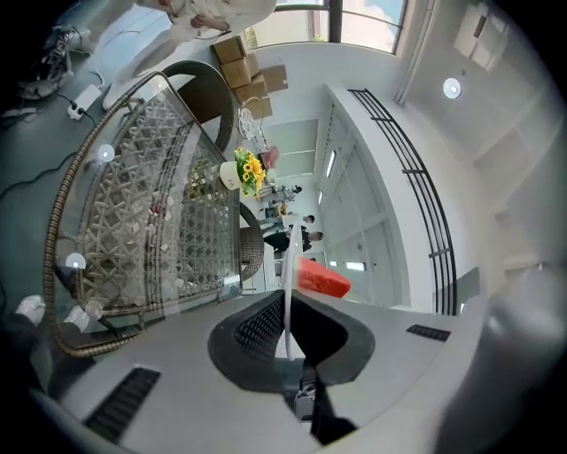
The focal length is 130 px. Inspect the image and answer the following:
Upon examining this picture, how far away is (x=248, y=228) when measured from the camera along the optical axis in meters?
0.963

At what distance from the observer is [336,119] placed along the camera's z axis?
3.140 metres

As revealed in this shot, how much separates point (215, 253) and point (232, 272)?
13.5 cm

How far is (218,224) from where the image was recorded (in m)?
0.484

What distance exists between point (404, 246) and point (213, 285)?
6.789ft

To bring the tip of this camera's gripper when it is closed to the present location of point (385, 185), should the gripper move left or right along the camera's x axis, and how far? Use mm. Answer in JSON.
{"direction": "right", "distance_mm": 1459}

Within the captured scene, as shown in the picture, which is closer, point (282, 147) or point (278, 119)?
point (278, 119)

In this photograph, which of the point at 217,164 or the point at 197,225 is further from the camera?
the point at 217,164

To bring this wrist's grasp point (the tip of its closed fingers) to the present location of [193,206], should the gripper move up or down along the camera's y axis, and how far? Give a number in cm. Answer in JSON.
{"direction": "up", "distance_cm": 11.4}

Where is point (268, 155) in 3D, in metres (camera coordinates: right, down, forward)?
(-0.579, -2.596, 4.586)

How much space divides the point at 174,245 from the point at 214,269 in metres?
0.182

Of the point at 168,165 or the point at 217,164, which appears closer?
the point at 168,165

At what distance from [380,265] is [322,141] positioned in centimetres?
456.5

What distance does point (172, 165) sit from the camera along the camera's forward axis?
0.912ft

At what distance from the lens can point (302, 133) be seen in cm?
415.0

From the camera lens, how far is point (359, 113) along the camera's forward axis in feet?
6.821

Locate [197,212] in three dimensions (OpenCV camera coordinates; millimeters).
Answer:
(-275, -42, 376)

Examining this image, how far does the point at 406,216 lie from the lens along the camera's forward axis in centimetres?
148.9

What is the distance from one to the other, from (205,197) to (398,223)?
2086 millimetres

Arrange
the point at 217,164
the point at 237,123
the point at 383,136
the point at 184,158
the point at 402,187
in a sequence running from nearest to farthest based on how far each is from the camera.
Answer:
the point at 184,158 → the point at 217,164 → the point at 237,123 → the point at 402,187 → the point at 383,136

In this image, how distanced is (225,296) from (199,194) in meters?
0.375

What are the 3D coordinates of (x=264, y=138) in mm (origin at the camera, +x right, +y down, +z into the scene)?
(-691, -2996, 4097)

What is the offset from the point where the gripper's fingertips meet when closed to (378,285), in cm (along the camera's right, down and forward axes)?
(202.1, 122.6, 228.8)

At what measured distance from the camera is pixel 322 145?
4671 millimetres

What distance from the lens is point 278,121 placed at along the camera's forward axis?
3627mm

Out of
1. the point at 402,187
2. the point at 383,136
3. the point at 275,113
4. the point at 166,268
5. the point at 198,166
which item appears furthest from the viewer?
the point at 275,113

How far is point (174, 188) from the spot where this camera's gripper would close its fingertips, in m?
0.381
